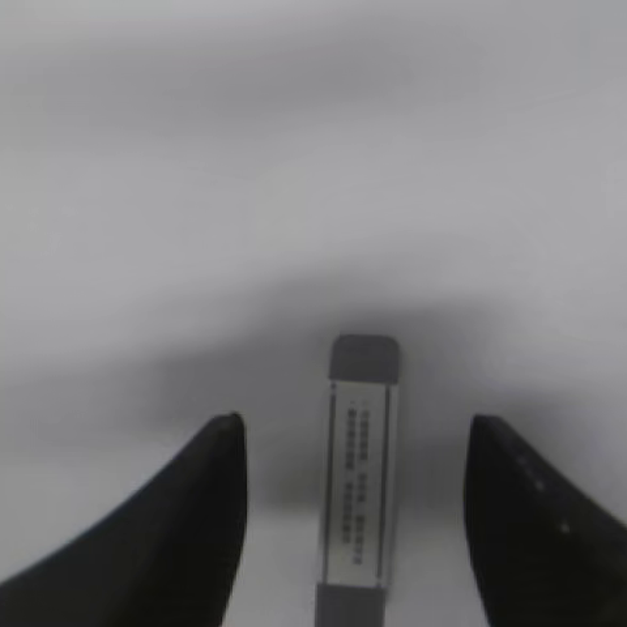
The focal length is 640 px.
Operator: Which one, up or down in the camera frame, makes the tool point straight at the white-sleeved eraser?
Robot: Down
